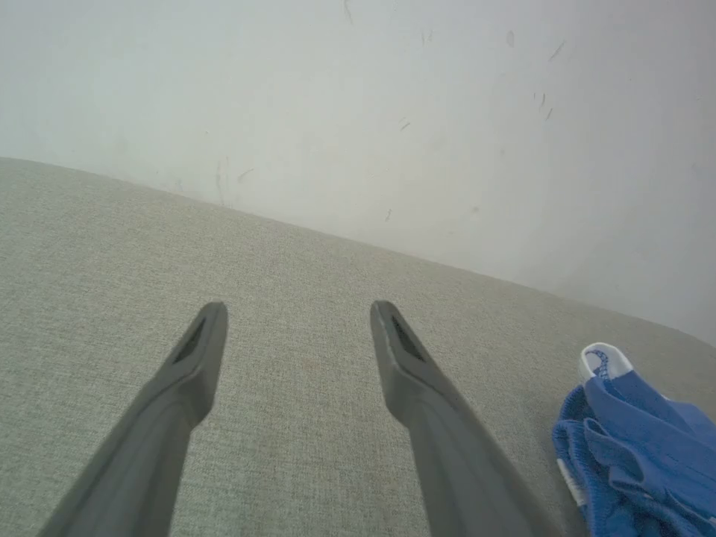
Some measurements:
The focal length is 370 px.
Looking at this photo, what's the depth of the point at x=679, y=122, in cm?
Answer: 54.0 cm from the camera.
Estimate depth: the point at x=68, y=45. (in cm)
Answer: It's 40.9 cm away.
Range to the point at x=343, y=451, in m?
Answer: Around 0.192 m.
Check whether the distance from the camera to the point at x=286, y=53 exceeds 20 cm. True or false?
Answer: True
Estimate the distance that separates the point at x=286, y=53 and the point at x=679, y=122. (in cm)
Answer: Straight line: 55.0 cm.
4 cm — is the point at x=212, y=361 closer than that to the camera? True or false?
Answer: False
